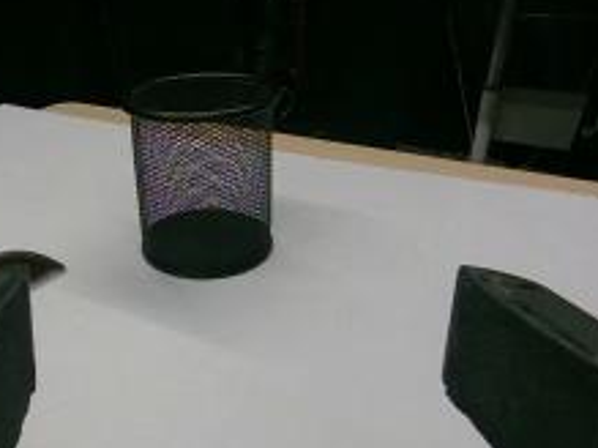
[request] Seen from the camera, which is farther off, the point at (492, 252) or the point at (241, 132)?
[reply] The point at (492, 252)
[request] Work out which of the point at (94, 255) and the point at (378, 42) is closer to the camera.
[reply] The point at (94, 255)
[request] Nearer to camera: the point at (356, 320), or the point at (140, 255)?
[reply] The point at (356, 320)
[request] Need depth of the point at (263, 244) from the camera.
[reply] 356 millimeters
[request] How long would a straight line from the point at (241, 132) to the point at (94, 255) be?
[reply] 130 millimeters
[request] Judging from the image, how far is the point at (263, 244) from the point at (356, 320)?
[reply] 76 millimeters
